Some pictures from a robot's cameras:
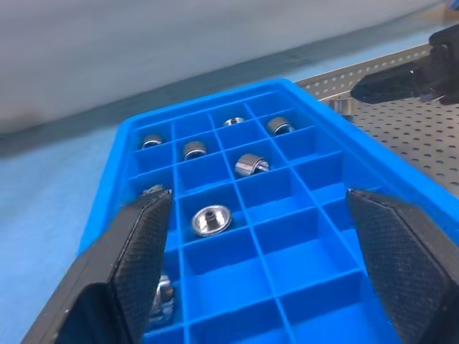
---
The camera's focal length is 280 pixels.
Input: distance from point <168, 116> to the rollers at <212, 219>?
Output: roughly 201 mm
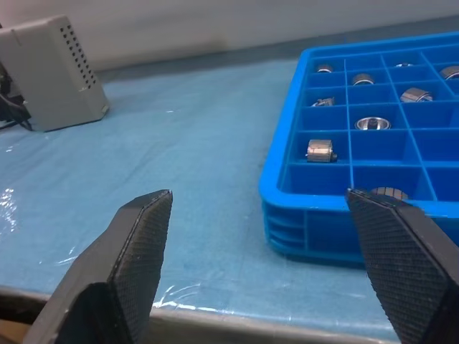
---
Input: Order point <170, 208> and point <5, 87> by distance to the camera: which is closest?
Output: point <170, 208>
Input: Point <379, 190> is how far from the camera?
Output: roughly 222 mm
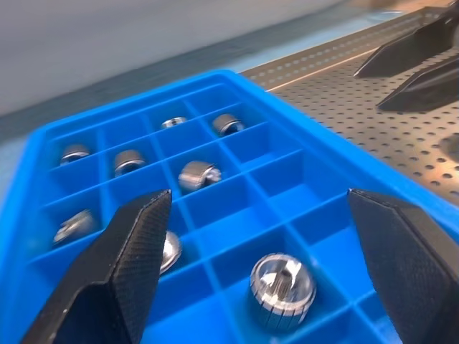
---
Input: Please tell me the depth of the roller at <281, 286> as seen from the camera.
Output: roughly 152 mm
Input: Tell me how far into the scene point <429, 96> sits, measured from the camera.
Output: roughly 175 mm
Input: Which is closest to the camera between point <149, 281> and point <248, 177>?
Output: point <149, 281>
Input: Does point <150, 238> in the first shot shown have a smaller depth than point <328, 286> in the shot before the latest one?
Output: yes
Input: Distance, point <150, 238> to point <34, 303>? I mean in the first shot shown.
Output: roughly 231 mm
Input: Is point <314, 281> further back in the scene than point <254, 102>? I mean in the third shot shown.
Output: no
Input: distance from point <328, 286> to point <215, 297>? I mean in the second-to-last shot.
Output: roughly 81 mm
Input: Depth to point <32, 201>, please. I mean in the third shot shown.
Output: roughly 212 mm
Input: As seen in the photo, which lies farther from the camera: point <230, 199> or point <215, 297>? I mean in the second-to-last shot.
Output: point <230, 199>
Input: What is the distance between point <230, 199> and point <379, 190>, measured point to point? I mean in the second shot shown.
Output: roughly 135 mm
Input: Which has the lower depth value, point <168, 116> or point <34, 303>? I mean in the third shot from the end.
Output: point <34, 303>
